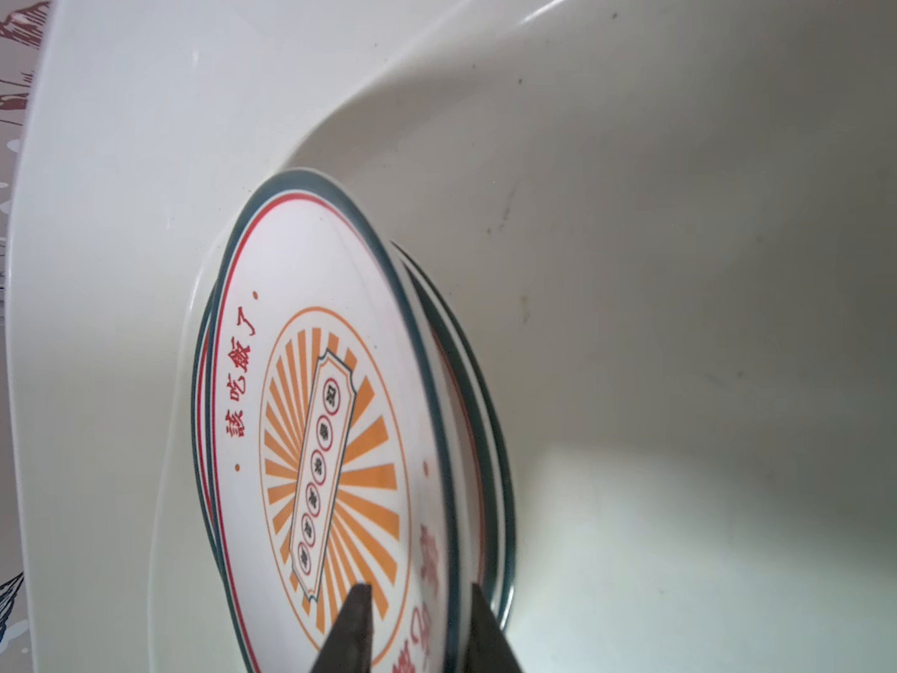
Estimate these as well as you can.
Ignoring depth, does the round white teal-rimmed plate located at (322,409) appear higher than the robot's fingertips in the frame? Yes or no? Yes
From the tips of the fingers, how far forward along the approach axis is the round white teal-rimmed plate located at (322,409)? 6.2 centimetres
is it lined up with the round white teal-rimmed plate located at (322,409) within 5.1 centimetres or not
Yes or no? Yes
